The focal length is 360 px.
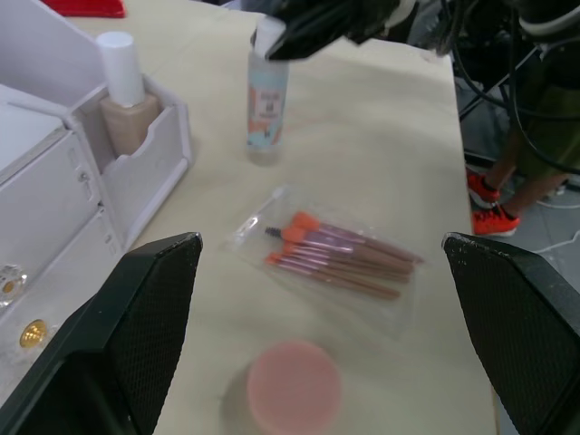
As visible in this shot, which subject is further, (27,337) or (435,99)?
(435,99)

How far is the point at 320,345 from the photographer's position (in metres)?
0.24

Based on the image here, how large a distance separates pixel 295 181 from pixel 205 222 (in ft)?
0.32

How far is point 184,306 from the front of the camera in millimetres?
85

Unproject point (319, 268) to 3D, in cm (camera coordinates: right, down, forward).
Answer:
(2.3, 4.1, 27.2)

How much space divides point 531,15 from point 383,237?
0.682 ft

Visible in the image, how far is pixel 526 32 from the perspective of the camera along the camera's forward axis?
0.944ft

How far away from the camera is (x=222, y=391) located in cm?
21.0

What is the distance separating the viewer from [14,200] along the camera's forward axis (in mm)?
155

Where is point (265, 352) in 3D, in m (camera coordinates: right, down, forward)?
(-0.015, 0.086, 0.223)

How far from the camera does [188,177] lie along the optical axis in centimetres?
34.4

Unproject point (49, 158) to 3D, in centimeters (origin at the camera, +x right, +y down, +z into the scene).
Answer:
(-11.5, -2.7, 16.9)

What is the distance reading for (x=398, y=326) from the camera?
249 mm

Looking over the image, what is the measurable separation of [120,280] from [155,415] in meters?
0.03

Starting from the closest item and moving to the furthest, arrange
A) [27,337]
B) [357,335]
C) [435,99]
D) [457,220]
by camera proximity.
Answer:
[27,337] < [357,335] < [457,220] < [435,99]

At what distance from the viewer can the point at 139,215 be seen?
0.27 metres

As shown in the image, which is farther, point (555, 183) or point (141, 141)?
point (555, 183)

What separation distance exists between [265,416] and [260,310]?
0.232 feet

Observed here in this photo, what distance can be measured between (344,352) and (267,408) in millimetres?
62

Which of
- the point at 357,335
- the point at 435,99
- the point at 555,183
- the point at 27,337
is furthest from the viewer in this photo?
the point at 555,183

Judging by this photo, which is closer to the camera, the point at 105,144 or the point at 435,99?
the point at 105,144

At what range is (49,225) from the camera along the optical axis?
0.17m

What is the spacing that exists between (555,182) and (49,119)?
4.185ft
